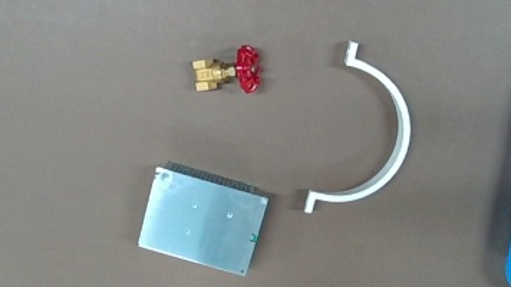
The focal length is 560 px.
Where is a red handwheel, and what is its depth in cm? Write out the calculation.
Pixel: (247, 56)
Edge pixels: (248, 45), (248, 92)
Span in the image = 92 - 45 = 47 px
Real span ≈ 5.0 cm
Distance from the camera = focal length · real span / span in the image = 560 · 5.0 / 47 = 59.6 cm
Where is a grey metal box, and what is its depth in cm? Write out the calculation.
Pixel: (203, 218)
Edge pixels: (148, 202), (258, 233)
Span in the image = √((258 - 148)² + (233 - 202)²) = 114 px
Real span ≈ 13.0 cm
Distance from the camera = focal length · real span / span in the image = 560 · 13.0 / 114 = 63.9 cm
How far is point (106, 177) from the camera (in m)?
0.669
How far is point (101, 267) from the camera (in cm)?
69.1
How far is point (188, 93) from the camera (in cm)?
64.4
